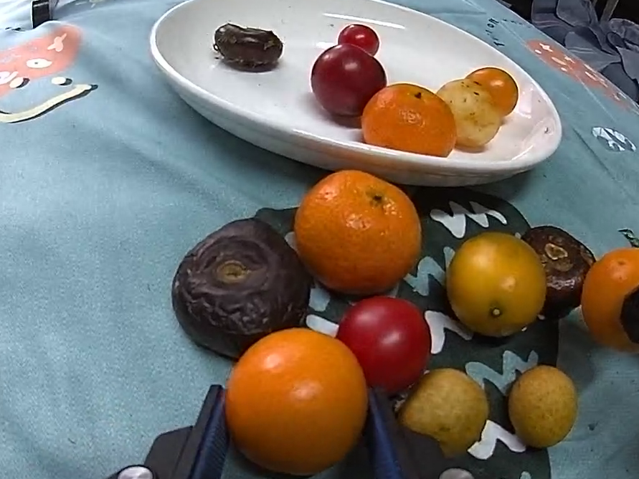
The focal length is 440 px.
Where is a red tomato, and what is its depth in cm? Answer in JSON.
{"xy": [386, 341], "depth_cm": 12.3}
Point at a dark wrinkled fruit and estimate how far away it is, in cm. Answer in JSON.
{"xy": [239, 295], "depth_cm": 13.0}
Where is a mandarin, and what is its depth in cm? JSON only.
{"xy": [357, 241], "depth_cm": 14.0}
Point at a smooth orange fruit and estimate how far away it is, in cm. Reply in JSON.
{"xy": [296, 398], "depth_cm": 9.9}
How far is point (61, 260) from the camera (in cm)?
14.9
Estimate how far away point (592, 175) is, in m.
0.25
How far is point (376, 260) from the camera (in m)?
0.14
